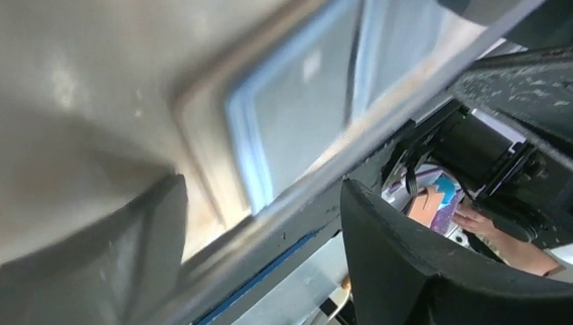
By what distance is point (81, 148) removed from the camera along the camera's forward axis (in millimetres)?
104

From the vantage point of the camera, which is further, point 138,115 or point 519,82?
point 519,82

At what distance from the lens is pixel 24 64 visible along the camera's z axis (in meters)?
0.078

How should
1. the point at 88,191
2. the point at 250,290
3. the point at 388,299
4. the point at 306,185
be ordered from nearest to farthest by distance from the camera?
the point at 388,299 → the point at 88,191 → the point at 306,185 → the point at 250,290

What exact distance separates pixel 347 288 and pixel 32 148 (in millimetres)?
788

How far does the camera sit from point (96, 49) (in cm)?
8.8

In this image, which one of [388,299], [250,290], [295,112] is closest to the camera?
[388,299]

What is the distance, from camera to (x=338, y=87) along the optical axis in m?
0.193

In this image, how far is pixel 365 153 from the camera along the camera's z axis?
32.3 centimetres

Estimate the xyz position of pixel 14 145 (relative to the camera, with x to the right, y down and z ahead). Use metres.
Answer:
(-0.058, -0.003, 0.089)

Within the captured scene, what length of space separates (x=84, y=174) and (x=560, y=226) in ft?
1.266

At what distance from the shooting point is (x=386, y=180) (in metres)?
0.412

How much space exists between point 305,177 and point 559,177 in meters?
0.258

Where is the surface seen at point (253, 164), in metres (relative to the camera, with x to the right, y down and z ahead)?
(-0.014, 0.000, 0.182)

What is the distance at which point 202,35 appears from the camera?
0.357ft

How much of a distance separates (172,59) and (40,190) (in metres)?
0.046

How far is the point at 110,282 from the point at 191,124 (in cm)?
6.3

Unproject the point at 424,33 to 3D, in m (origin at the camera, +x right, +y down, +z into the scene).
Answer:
(0.072, -0.068, 0.229)

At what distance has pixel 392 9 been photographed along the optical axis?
0.180 meters

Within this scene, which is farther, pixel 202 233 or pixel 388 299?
pixel 202 233

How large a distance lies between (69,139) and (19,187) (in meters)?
0.016

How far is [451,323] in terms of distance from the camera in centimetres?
6.5

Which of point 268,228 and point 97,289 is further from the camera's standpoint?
point 268,228
